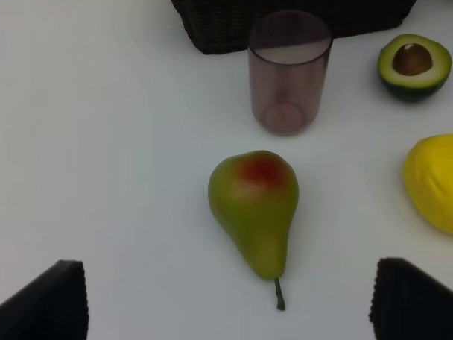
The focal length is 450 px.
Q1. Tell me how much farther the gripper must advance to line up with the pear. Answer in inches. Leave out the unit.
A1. 7.6

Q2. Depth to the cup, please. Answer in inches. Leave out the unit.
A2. 14.0

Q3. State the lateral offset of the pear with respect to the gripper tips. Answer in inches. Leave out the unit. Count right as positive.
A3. +0.9

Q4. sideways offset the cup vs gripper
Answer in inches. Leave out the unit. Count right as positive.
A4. +2.1

